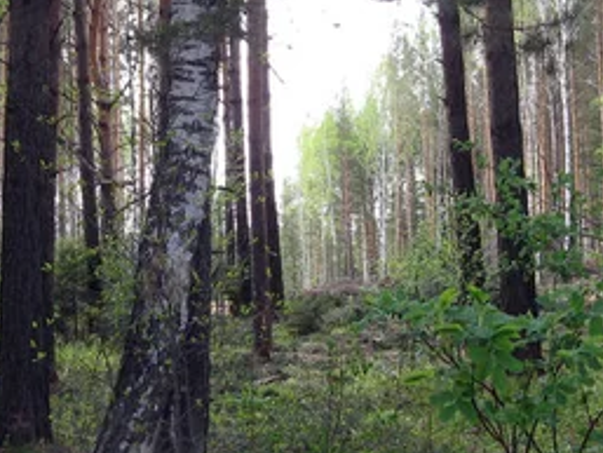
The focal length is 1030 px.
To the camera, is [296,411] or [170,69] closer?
[170,69]

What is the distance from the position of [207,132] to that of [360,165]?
50516mm

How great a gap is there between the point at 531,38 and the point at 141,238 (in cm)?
698

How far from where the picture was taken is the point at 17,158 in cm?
921

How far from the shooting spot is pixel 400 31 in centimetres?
5082

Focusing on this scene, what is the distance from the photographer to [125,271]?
21.6 ft

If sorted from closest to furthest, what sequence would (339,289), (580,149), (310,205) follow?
1. (339,289)
2. (580,149)
3. (310,205)

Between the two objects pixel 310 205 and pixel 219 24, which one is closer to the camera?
pixel 219 24

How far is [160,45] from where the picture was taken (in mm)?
6177

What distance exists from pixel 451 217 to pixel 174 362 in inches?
220

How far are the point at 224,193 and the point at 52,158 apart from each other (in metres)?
2.94

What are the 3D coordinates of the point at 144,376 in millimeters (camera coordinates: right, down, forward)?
(-908, 862, 5983)

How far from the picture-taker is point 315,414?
8.51m

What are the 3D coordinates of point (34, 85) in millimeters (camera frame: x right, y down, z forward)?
(-2433, -1280, 9248)

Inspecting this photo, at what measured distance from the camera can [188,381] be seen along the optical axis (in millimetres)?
6153

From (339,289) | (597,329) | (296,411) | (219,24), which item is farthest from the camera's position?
(339,289)

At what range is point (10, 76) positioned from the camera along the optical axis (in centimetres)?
926

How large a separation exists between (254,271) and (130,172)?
8.35 metres

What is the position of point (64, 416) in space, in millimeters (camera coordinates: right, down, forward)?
(-1807, 1443, 7896)

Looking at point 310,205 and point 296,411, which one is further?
point 310,205

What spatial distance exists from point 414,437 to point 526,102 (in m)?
37.0

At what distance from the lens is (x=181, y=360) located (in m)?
6.02

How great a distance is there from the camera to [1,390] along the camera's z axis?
9.08m
